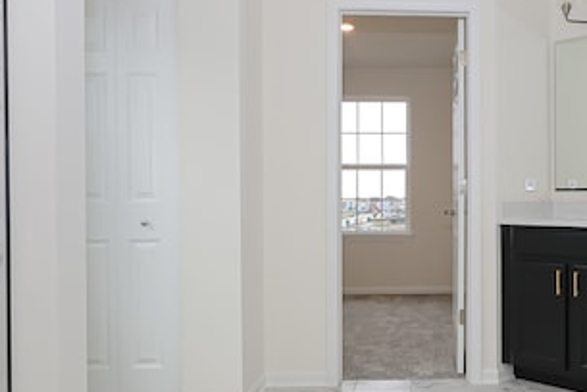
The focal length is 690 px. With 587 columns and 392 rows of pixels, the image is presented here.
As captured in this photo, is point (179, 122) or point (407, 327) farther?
point (407, 327)

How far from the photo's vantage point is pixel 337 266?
12.6 feet

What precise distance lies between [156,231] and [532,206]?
2096 mm

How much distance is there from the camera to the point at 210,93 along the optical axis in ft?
10.9

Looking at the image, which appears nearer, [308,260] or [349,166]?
[308,260]

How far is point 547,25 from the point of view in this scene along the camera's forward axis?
157 inches

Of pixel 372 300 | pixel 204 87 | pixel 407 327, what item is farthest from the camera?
pixel 372 300

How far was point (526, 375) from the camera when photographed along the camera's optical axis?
3.78 metres

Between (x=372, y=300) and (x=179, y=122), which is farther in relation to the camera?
(x=372, y=300)

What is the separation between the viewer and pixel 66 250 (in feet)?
4.75

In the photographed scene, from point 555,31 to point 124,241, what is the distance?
8.99 feet

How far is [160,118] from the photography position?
135 inches

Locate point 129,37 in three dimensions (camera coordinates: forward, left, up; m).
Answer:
(3.42, 0.79, 0.78)

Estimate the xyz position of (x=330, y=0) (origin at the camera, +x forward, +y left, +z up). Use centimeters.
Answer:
(377, -21, 109)

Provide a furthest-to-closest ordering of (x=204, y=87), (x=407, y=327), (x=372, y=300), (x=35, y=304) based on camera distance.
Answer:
(x=372, y=300)
(x=407, y=327)
(x=204, y=87)
(x=35, y=304)

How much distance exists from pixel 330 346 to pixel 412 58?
373 centimetres

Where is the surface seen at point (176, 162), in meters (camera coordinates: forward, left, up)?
(3.42, 0.56, 0.17)

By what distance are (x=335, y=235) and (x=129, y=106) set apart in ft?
4.17

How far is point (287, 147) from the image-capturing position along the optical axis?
3.83m

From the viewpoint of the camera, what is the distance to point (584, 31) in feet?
12.7

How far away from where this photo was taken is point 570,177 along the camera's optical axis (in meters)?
3.92

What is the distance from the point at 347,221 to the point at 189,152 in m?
4.04

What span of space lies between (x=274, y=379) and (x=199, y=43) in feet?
6.02
